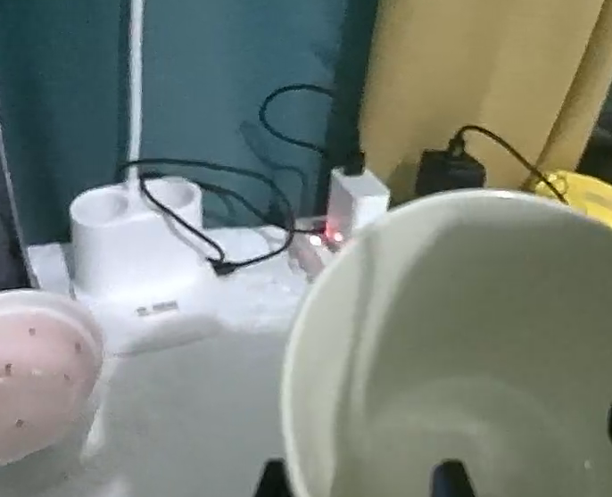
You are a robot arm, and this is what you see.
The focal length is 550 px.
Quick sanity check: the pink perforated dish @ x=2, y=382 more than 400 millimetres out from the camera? No.
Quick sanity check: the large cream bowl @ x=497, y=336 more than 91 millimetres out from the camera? Yes.
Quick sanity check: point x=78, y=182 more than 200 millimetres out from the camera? Yes.
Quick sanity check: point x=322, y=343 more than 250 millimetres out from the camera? No.
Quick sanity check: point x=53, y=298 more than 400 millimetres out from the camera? No.
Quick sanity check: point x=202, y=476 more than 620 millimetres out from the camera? No.
